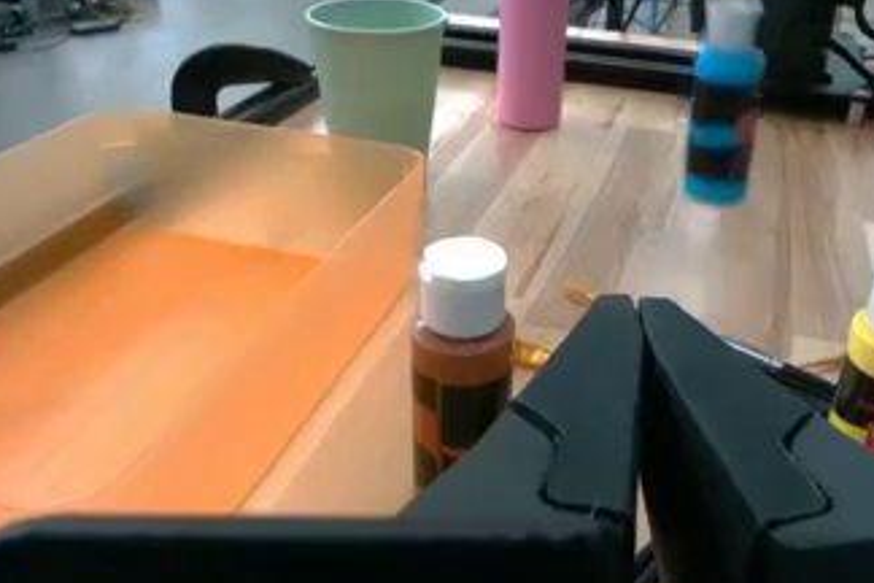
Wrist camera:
**The brown bottle located at (x=462, y=349), left or right of the fingertips, and how much? Round it.**
4cm left.

**Question for the scene: gripper goes 30cm ahead in its facing direction — is the brown bottle located at (x=462, y=349) still beyond it? Return a boolean.**
False

